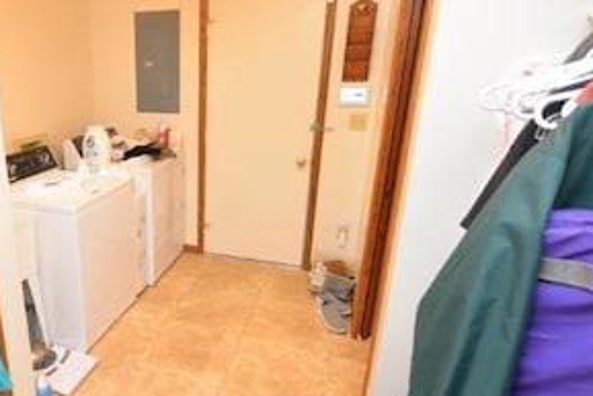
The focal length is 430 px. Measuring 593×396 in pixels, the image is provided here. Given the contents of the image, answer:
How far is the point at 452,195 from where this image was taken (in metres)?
1.48

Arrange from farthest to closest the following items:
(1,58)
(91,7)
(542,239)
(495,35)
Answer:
(91,7) → (1,58) → (495,35) → (542,239)

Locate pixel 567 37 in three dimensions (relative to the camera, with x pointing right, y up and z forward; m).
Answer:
(0.61, 0.39, 1.35)

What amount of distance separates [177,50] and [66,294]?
184 centimetres

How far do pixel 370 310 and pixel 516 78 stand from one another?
1.63m

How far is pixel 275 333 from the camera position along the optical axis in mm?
2535

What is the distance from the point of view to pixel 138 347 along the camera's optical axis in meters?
2.18

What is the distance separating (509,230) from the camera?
874 mm

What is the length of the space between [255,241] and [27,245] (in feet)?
5.95

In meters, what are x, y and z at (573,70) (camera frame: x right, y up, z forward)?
(0.52, 0.26, 1.12)

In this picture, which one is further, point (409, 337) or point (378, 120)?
point (378, 120)

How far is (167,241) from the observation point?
9.84ft

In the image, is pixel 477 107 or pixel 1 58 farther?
pixel 1 58

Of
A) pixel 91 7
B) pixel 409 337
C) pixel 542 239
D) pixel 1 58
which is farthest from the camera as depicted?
pixel 91 7

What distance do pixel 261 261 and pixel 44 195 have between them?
5.95 ft

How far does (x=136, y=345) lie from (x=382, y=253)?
138cm

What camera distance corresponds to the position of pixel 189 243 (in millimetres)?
3364

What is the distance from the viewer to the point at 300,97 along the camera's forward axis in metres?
2.98

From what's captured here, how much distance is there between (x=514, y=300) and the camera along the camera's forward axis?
873 mm

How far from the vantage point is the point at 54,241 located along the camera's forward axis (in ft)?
6.08

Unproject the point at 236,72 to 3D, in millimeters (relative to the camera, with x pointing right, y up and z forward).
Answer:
(-456, 843, 2954)

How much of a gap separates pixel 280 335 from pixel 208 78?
5.72 ft
